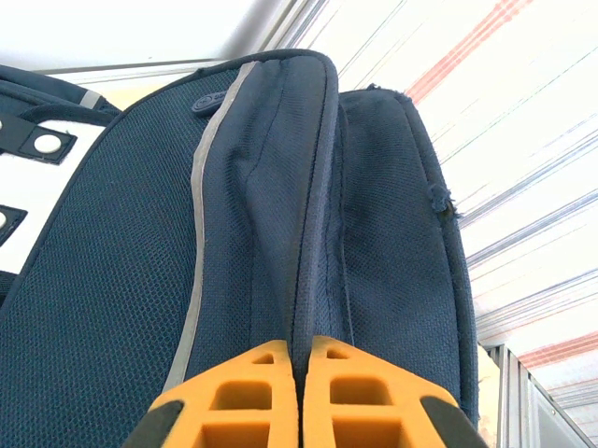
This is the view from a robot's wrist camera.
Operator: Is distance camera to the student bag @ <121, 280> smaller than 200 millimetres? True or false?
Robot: True.
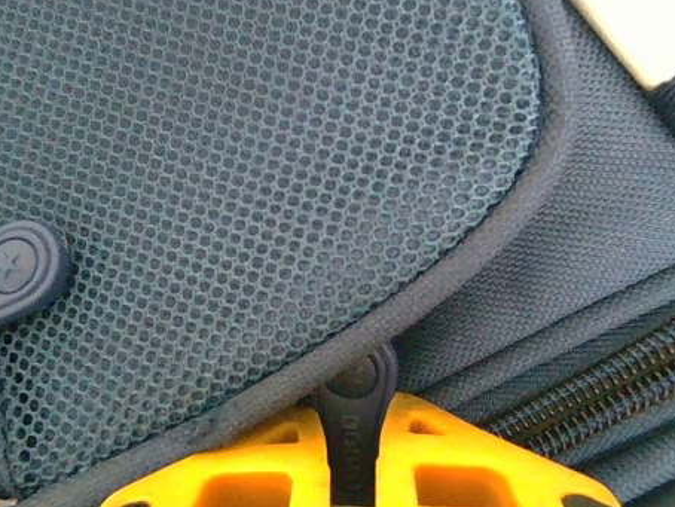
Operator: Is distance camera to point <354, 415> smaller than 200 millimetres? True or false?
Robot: True.
